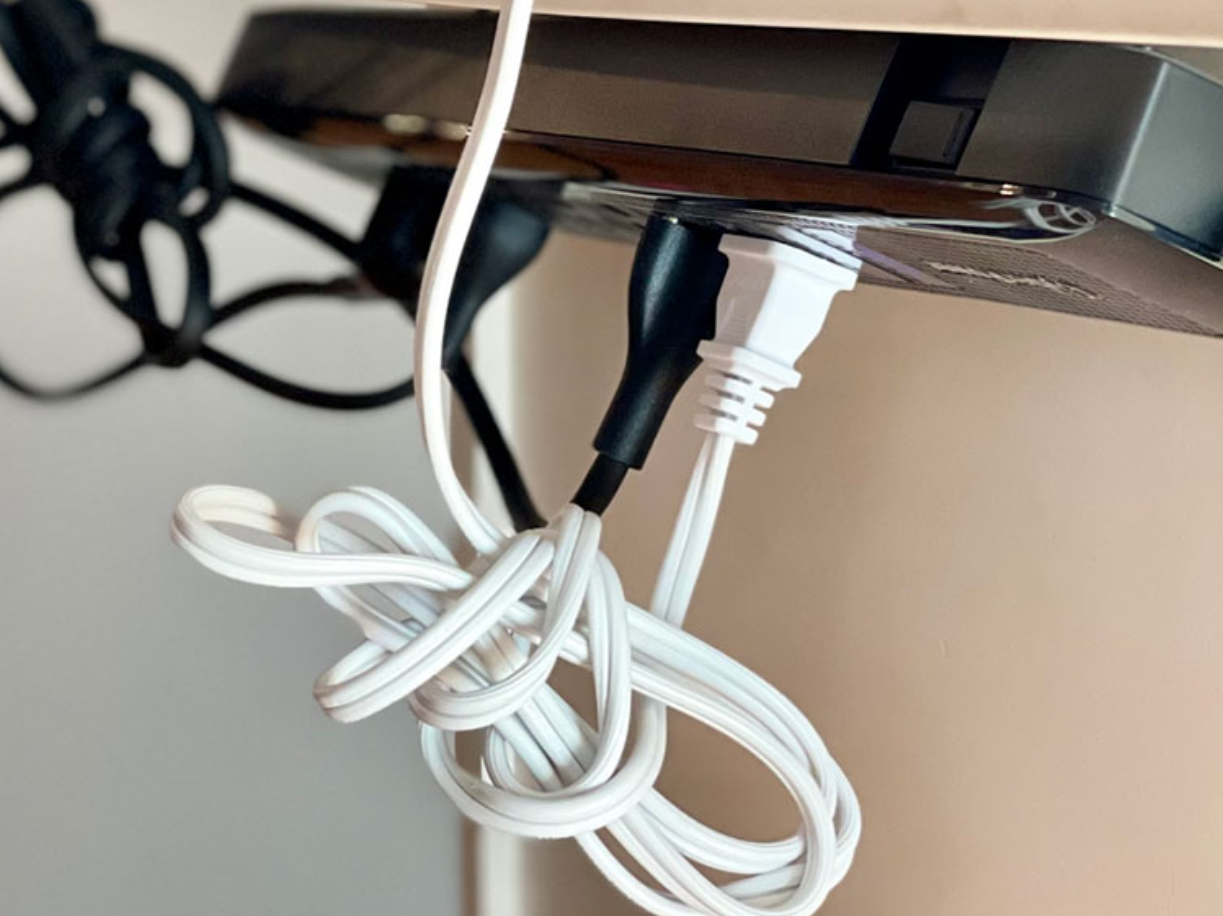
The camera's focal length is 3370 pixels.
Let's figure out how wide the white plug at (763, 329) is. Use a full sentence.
The real-world width of the white plug at (763, 329) is close to 1.8 cm.
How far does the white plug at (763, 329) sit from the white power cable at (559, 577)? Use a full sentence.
In the real scene, the white power cable at (559, 577) and the white plug at (763, 329) are separated by 6.3 cm, point to point.
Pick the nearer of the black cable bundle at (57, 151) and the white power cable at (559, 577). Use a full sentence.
Of the two, the black cable bundle at (57, 151) and the white power cable at (559, 577), the one nearest the camera is the white power cable.
